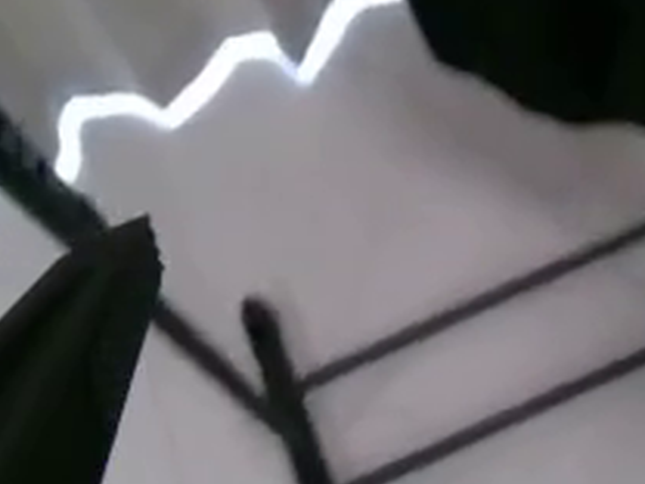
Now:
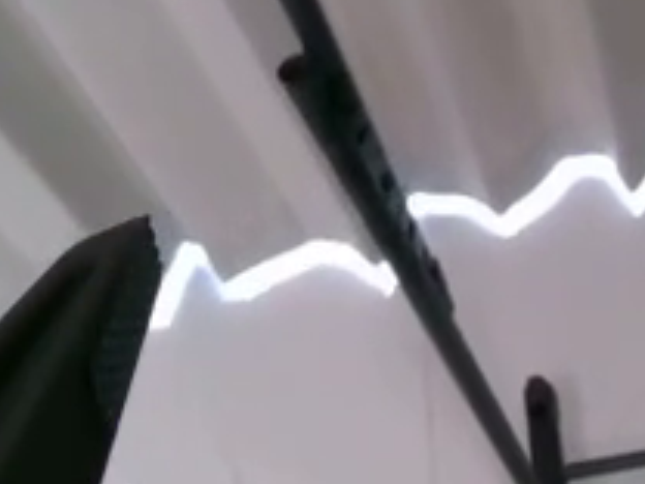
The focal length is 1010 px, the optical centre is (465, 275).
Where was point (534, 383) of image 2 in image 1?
[249, 303]
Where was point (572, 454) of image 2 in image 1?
[302, 367]
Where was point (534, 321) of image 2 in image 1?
[235, 243]
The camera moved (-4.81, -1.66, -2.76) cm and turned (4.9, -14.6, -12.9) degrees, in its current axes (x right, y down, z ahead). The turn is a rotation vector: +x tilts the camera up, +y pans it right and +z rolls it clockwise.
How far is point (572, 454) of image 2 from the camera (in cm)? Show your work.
In image 1: (302, 367)
Lens distortion: small
Without the rotation = (302, 367) rotated by (-4.9, 14.6, 12.9) degrees = (532, 443)
Shift in x = 532 - 572 = -40 px
Pixels from centre = 532 - 465 = 67 px
Depth = (focal length * move right - pixels from centre * move ahead) / shift = (1010 * (-4.81) - 67 * (-2.76)) / (-40) = (-4858.1 - (-184.92)) / (-40) = -4673.18 / (-40) = 116.8 cm
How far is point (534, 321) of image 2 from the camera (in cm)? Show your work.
In image 1: (235, 243)
Lens distortion: small
Without the rotation = (235, 243) rotated by (-4.9, 14.6, 12.9) degrees = (497, 308)
Shift in x = 497 - 534 = -37 px
Pixels from centre = 497 - 465 = 32 px
Depth = (focal length * move right - pixels from centre * move ahead) / shift = (1010 * (-4.81) - 32 * (-2.76)) / (-37) = (-4858.1 - (-88.32)) / (-37) = -4769.78 / (-37) = 128.9 cm
